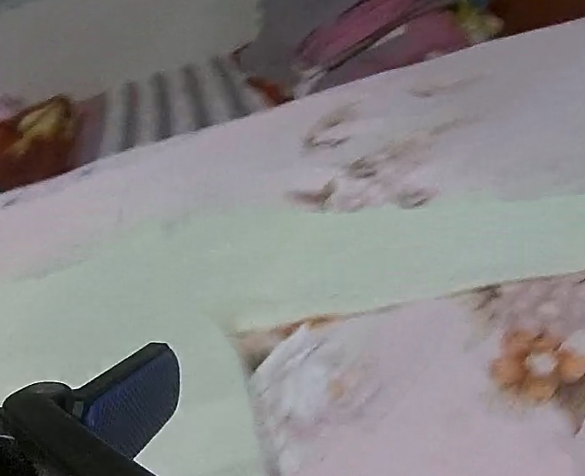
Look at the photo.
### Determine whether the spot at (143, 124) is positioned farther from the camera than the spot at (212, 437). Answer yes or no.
yes

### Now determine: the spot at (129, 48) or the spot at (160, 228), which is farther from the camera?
the spot at (129, 48)

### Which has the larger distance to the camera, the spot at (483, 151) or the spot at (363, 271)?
the spot at (483, 151)

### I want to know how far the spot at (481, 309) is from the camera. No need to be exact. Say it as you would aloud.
forty-three centimetres

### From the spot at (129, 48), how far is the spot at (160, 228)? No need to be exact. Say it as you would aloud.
one hundred seventy-two centimetres

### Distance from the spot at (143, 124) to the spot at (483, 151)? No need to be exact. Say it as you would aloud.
one hundred thirty-four centimetres

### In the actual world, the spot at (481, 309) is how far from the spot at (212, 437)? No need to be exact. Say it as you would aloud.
twenty centimetres

